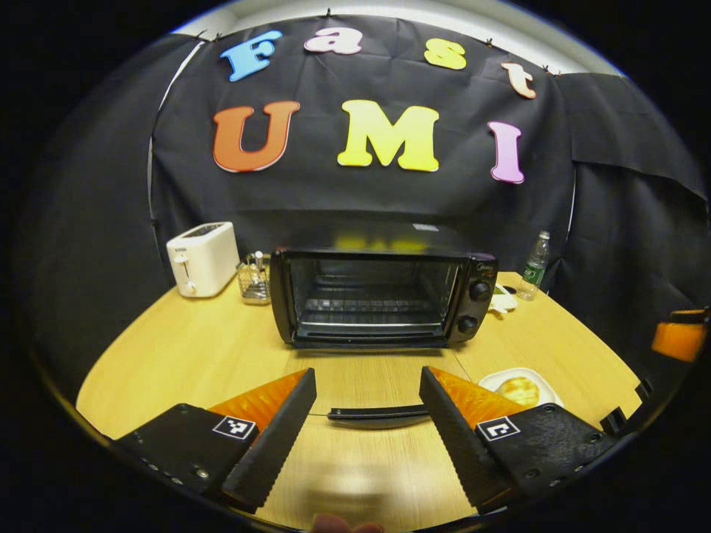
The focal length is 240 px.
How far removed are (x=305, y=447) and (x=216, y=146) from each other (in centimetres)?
87.1

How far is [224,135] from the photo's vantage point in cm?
56.8

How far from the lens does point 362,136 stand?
631 millimetres

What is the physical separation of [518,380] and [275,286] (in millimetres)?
343

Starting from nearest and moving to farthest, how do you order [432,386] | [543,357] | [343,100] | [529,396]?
[432,386], [529,396], [543,357], [343,100]

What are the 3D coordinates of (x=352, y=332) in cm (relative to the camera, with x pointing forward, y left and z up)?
(33.8, 0.5, -11.0)

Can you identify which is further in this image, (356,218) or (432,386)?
(356,218)

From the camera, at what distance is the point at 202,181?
1.987ft

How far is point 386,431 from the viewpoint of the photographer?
0.673ft

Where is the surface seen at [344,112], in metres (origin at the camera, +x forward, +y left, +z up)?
(0.600, 0.046, 0.551)

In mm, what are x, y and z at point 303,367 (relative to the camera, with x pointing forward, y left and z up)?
(305, 77, -163)

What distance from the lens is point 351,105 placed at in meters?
0.591

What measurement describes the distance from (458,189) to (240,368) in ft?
2.562

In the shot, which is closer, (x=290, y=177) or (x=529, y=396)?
(x=529, y=396)

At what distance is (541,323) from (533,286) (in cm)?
12.4

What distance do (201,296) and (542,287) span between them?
1215 millimetres

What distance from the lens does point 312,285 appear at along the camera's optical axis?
16.65 inches

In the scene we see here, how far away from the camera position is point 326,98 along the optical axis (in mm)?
575

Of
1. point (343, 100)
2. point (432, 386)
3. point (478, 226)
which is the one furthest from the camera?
point (478, 226)

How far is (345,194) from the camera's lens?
26.71 inches

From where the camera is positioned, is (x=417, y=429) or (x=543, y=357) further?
(x=543, y=357)

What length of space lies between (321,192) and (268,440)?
0.693m

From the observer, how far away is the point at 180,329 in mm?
346
